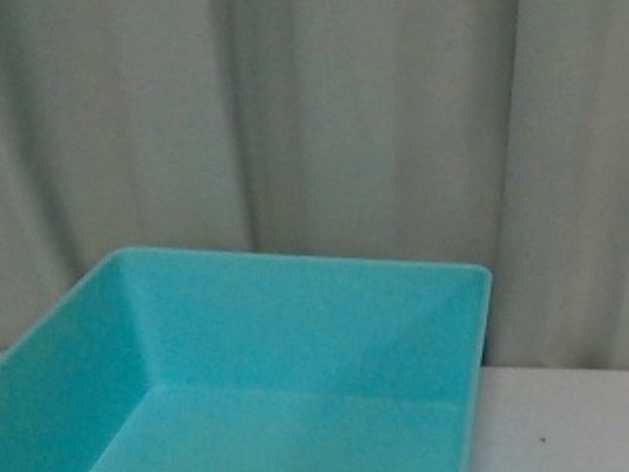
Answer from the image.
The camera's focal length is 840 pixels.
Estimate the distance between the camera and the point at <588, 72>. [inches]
18.7
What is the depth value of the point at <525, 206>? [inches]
20.4
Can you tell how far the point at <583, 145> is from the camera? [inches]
19.5
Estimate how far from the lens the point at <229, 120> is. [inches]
20.5
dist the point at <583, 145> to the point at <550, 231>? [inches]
2.3
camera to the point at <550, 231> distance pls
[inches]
20.6
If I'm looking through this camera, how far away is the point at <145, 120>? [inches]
20.9
